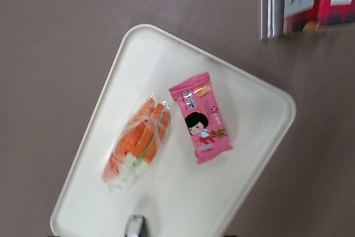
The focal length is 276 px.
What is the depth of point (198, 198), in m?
0.443
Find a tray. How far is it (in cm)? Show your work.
Location: (230, 179)
Opposite edges: (88, 123), (243, 201)
Size in pixels = sqrt((243 - 88)^2 + (201 - 123)^2) = 174 px
True size: about 27.1 cm
Distance = focal length * true size / size in pixels = 276 * 27.1 / 174 = 43.0 cm
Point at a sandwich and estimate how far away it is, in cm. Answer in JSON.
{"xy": [137, 143], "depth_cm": 31.7}
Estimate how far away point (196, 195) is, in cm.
44.2
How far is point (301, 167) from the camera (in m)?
0.419
